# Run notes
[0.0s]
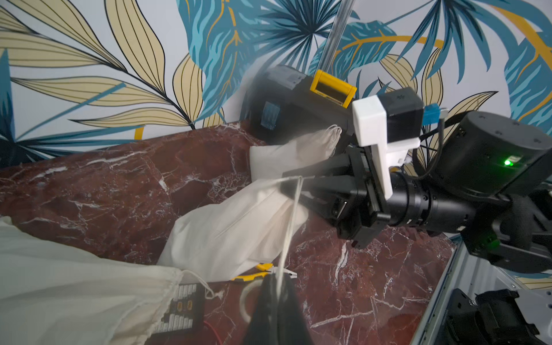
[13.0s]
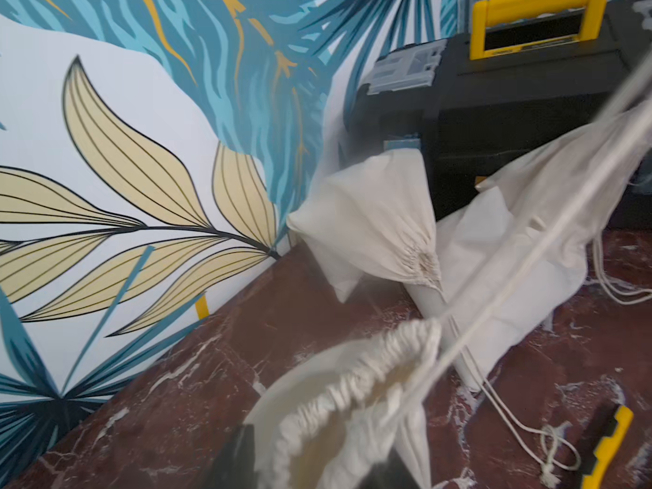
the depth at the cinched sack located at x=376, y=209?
35.9 cm.
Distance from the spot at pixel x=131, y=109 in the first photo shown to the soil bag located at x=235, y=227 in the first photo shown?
43.3 cm.
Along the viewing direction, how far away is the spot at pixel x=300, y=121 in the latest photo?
49.5 cm.
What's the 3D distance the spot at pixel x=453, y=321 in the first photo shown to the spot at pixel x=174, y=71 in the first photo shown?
83.0 cm.
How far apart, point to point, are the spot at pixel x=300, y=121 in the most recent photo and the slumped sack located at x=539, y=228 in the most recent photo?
34.2 cm.
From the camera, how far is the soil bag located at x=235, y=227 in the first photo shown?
24.3 cm.
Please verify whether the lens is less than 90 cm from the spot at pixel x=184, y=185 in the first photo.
Yes.
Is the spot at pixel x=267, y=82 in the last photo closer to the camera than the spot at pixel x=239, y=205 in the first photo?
No.
